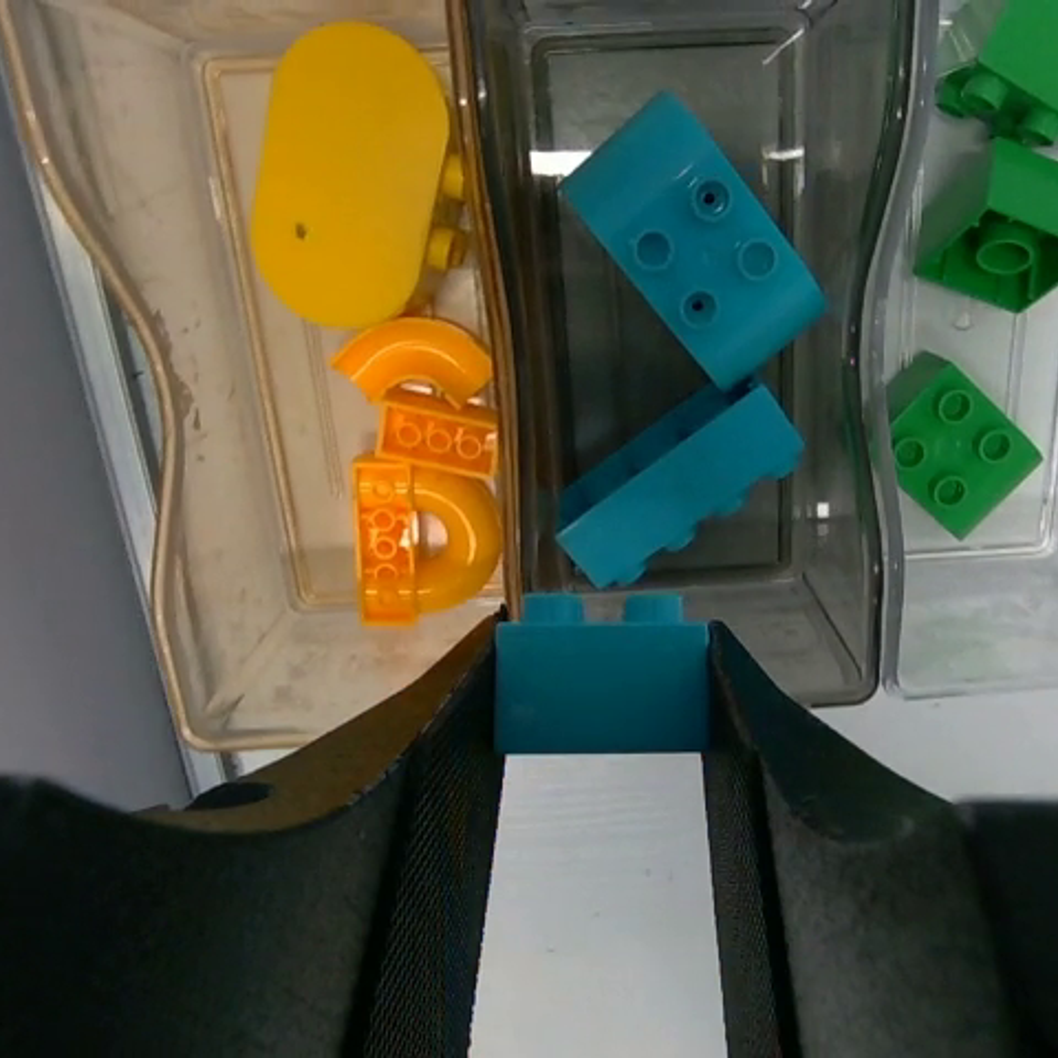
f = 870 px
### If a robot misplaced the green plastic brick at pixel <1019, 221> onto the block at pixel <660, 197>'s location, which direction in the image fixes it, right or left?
right

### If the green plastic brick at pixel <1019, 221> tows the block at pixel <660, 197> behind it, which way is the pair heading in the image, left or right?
right

